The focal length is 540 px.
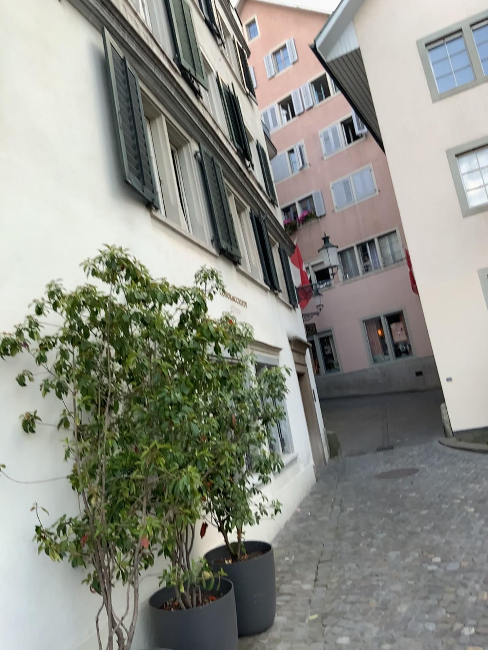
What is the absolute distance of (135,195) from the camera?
4707 millimetres

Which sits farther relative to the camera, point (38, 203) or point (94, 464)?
point (38, 203)

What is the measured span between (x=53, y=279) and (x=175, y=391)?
1240 mm

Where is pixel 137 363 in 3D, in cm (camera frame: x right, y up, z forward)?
(-53, -20, 270)

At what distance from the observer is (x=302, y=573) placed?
475 centimetres

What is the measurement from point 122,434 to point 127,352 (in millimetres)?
420

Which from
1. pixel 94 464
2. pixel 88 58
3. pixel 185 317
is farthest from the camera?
pixel 88 58

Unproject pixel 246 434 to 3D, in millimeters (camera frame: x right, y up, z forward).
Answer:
(10, -725, 3549)

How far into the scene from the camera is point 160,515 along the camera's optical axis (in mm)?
2596

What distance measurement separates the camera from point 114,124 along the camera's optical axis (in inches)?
181

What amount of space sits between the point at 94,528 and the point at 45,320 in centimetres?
123

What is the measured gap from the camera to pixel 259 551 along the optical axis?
13.3 feet

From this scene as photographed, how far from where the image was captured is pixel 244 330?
3342 mm

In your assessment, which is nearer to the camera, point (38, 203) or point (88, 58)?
point (38, 203)

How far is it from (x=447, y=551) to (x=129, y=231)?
3901mm

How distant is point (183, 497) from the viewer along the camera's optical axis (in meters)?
2.56

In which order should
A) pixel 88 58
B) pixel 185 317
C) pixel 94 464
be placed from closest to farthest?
1. pixel 94 464
2. pixel 185 317
3. pixel 88 58

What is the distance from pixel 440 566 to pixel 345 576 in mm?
776

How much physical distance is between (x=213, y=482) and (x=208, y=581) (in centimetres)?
82

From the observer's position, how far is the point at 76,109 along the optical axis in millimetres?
4098

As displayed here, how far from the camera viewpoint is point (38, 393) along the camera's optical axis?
3.04 m

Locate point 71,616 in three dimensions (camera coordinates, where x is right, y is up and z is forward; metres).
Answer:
(-0.93, -1.58, 2.93)
